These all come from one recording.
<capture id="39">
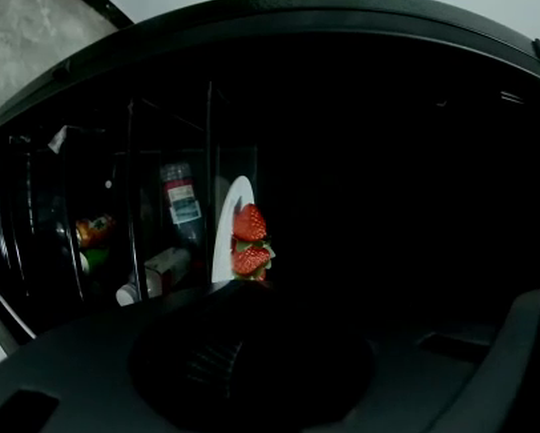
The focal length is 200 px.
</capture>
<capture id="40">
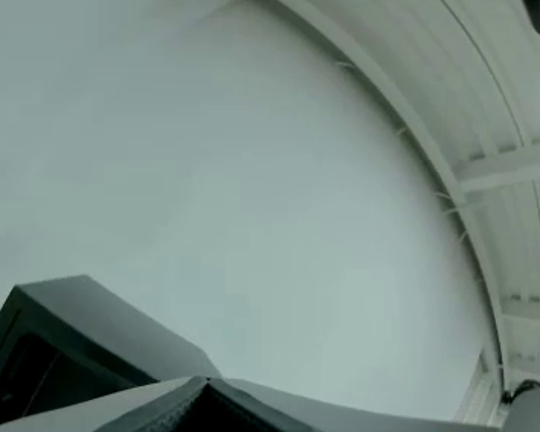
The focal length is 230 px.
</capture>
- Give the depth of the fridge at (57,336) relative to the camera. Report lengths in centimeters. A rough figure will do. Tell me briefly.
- It's 15 cm away.
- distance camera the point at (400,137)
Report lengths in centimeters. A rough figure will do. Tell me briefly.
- Depth: 165 cm.
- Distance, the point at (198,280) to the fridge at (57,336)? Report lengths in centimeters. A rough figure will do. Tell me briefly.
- My estimate is 64 cm.
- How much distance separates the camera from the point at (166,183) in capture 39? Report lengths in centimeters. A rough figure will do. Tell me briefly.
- 37 cm, roughly.
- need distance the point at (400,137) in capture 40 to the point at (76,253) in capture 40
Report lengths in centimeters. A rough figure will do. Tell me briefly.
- 202 cm
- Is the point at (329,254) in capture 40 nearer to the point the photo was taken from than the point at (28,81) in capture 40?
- no
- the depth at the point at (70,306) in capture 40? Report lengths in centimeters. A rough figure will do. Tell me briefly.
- Somewhere near 21 cm.
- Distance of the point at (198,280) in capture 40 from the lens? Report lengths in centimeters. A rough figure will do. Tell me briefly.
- The point at (198,280) in capture 40 sits about 78 cm away.
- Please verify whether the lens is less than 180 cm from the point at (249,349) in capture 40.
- yes
